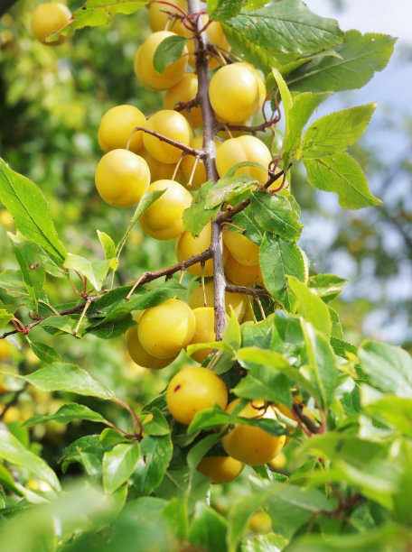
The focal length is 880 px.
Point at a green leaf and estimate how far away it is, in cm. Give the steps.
Location: (345, 65)
Edges: (291, 88), (395, 41)
Apparent size = √((395 − 291)² + (88 − 41)²) = 114 px
Real size ≈ 5.7 cm
Distance = focal length × real size ÷ apparent size = 880 × 5.7 ÷ 114 = 44.0 cm
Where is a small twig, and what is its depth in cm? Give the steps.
Location: (167, 141)
Edges: (132, 130), (203, 153)
Apparent size = √((203 − 132)² + (153 − 130)²) = 75 px
Real size ≈ 3.5 cm
Distance = focal length × real size ÷ apparent size = 880 × 3.5 ÷ 75 = 41.1 cm
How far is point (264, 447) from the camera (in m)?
0.332
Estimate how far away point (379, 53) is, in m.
0.431
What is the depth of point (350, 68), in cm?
43.6
